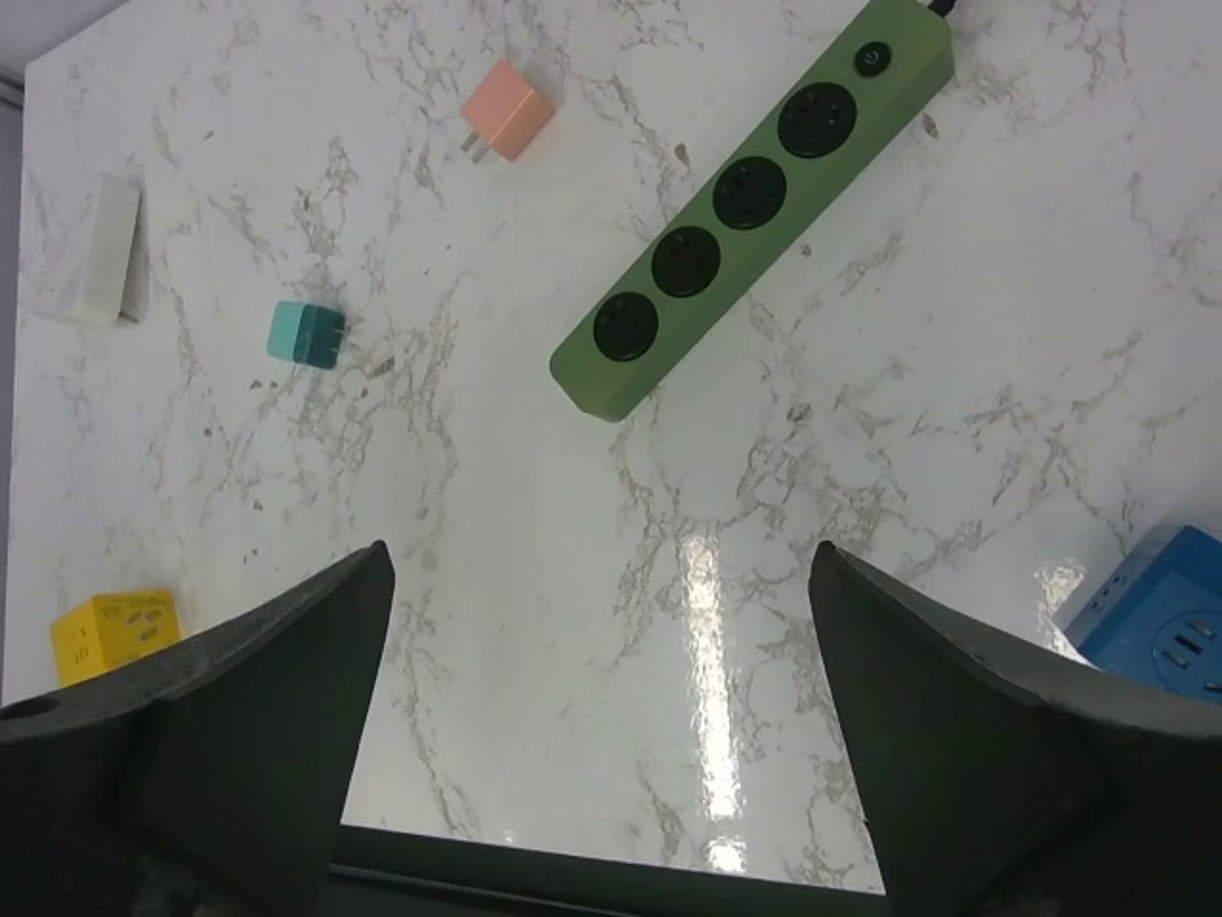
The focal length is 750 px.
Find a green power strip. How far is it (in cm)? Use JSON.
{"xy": [888, 62], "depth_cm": 34.1}
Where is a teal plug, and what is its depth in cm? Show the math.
Location: (308, 333)
Edges: (271, 325), (340, 342)
Apparent size = sqrt((340 - 271)^2 + (342 - 325)^2) = 71 px
Physical size ≈ 4.9 cm
Depth = focal length * physical size / apparent size = 750 * 4.9 / 71 = 51.8 cm
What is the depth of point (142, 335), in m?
0.631
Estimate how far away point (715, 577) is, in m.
0.388
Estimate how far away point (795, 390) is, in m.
0.378
